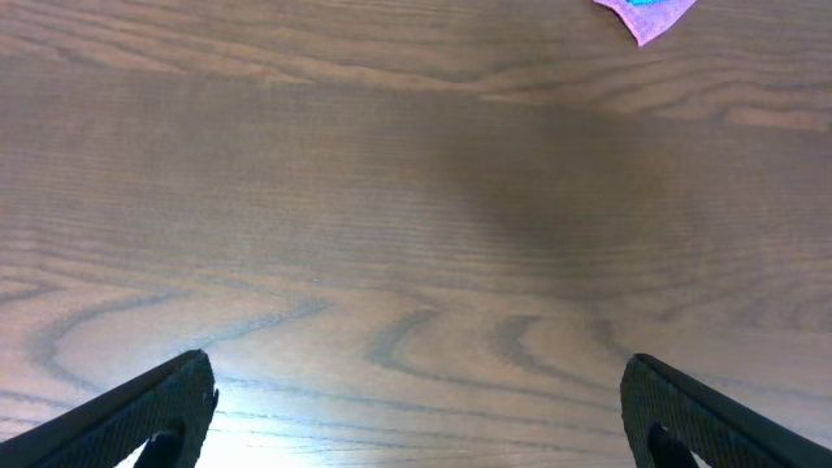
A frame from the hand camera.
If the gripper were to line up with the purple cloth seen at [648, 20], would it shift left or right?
right

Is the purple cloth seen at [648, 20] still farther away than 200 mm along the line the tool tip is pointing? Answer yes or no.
yes

